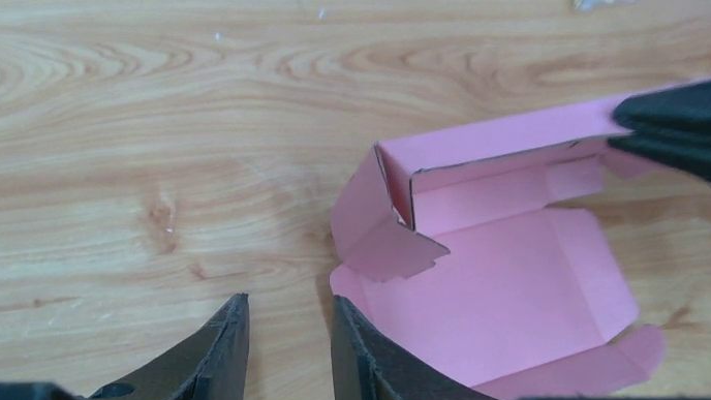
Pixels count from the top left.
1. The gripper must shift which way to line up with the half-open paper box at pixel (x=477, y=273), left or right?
That's right.
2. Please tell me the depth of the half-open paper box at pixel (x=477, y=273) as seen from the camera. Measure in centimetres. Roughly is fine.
Roughly 23 cm.
